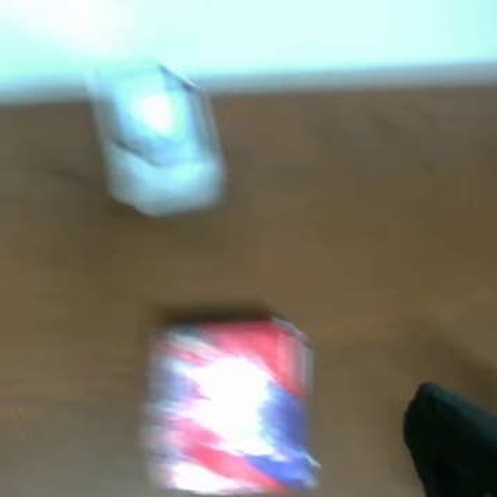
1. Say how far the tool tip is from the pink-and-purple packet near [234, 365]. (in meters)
approx 0.289 meters
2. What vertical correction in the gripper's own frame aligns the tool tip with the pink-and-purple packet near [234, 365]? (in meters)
down by 0.179 meters
